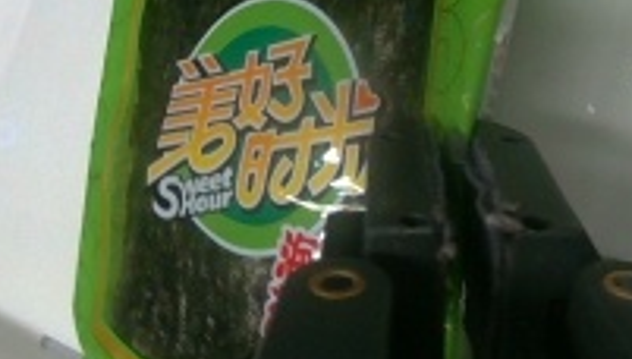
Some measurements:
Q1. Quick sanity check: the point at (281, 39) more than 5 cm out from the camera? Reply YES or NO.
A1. YES.

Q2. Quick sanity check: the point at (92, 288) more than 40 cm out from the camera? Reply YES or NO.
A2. NO.

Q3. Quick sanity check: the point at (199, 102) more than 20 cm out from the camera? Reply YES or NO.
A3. NO.

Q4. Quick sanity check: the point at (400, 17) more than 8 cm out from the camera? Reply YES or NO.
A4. YES.

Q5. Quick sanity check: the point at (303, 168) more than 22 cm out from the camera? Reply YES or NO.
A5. NO.

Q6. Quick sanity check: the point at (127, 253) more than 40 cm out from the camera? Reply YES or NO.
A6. NO.

